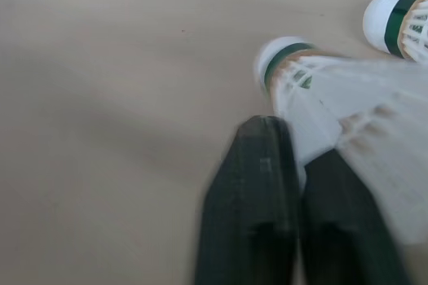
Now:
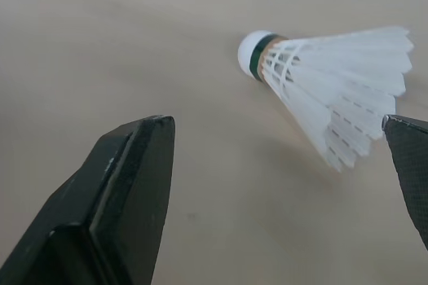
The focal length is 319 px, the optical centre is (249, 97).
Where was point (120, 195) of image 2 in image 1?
on the gripper
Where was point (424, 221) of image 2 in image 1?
on the gripper
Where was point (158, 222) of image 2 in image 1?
on the gripper
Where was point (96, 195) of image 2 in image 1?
on the gripper
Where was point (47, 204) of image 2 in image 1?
on the gripper
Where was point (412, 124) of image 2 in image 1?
on the gripper
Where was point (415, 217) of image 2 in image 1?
on the gripper
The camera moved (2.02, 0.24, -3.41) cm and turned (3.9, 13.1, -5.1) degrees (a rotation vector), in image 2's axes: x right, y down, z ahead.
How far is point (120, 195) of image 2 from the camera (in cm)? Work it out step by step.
Same point in image 1: it moves with the camera, so can't triangulate
Depth by eye ≈ 6.0 cm
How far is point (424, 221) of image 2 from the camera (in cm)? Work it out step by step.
Same point in image 1: it moves with the camera, so can't triangulate
Depth by eye ≈ 7.9 cm
